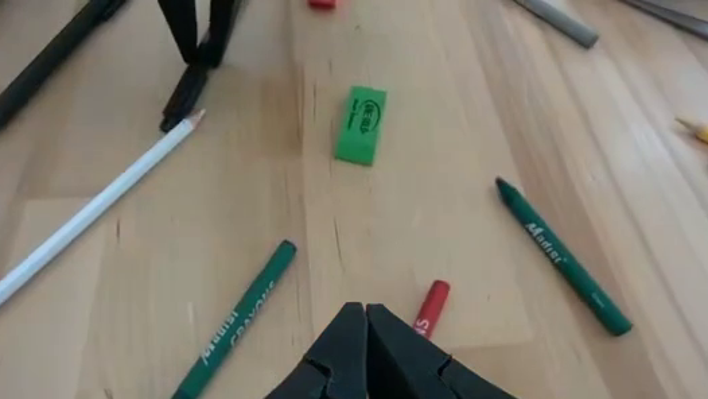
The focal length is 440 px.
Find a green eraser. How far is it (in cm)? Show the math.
Location: (366, 100)
Opposite edges: (343, 121), (380, 129)
Apparent span = √((380 − 343)² + (129 − 121)²) = 38 px
Actual span ≈ 2.0 cm
Depth = focal length × actual span / apparent span = 440 × 2.0 / 38 = 23.2 cm
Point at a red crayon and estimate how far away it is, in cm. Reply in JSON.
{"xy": [439, 291], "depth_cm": 18.7}
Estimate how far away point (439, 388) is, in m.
0.06
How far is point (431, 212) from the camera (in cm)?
21.1
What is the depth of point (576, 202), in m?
0.22
